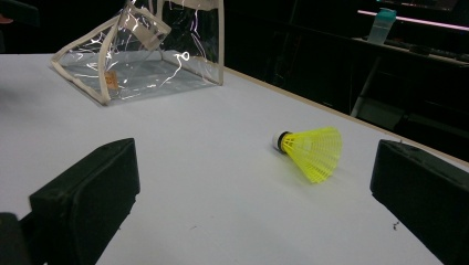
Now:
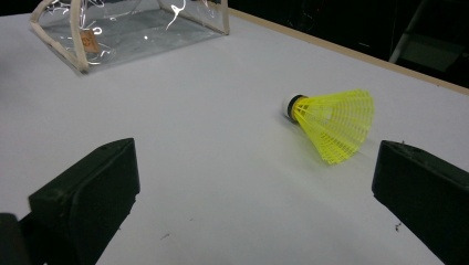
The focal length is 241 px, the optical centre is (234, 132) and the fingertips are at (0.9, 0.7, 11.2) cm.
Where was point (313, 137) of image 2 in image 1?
[299, 163]
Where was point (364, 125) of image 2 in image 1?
[335, 155]
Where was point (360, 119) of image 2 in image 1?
[332, 151]
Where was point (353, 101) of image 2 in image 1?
[326, 136]
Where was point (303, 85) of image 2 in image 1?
[286, 127]
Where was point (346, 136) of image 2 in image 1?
[323, 163]
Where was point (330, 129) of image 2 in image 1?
[310, 158]
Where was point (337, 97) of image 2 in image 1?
[315, 133]
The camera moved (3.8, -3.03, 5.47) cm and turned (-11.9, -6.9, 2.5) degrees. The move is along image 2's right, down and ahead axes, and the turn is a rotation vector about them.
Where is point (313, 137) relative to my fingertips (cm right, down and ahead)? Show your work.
Match in image 1: (299, 163)
Lens distortion: small
With the camera's turn undone = (299, 163) rotated by (11.9, 6.9, -2.5) degrees = (331, 109)
Disparity in y = 109 - 137 = -28 px
Pixels from centre = 109 - 132 = -23 px
Depth = (focal length · move down - pixels from centre · move ahead) / disparity = (241 · (-3.03) - (-23) · 5.47) / (-28) = (-730.23 - (-125.81)) / (-28) = -604.42 / (-28) = 21.6 cm
Right of the camera = (x - centre x) · depth / focal length = (313 - 234) · 21.6 / 241 = 7.1 cm
Down from the camera = (y - centre y) · depth / focal length = (137 - 132) · 21.6 / 241 = 0.4 cm
From the fingertips = (right, down, depth) - fingertips = (7.1, 0.4, 21.6) - (0.9, 0.7, 11.2) = (6.2, -0.3, 10.4) cm
Between the fingers? no
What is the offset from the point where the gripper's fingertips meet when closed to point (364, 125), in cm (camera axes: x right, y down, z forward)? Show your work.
Match in image 1: (335, 155)
Lens distortion: small
With the camera's turn undone = (335, 155) rotated by (11.9, 6.9, -2.5) degrees = (372, 99)
Disparity in y = 99 - 125 = -26 px
Pixels from centre = 99 - 132 = -33 px
Depth = (focal length · move down - pixels from centre · move ahead) / disparity = (241 · (-3.03) - (-33) · 5.47) / (-26) = (-730.23 - (-180.51)) / (-26) = -549.72 / (-26) = 21.1 cm
Right of the camera = (x - centre x) · depth / focal length = (364 - 234) · 21.1 / 241 = 11.4 cm
Down from the camera = (y - centre y) · depth / focal length = (125 - 132) · 21.1 / 241 = -0.6 cm
From the fingertips = (right, down, depth) - fingertips = (11.4, -0.6, 21.1) - (0.9, 0.7, 11.2) = (10.5, -1.3, 9.9) cm
Between the fingers? no
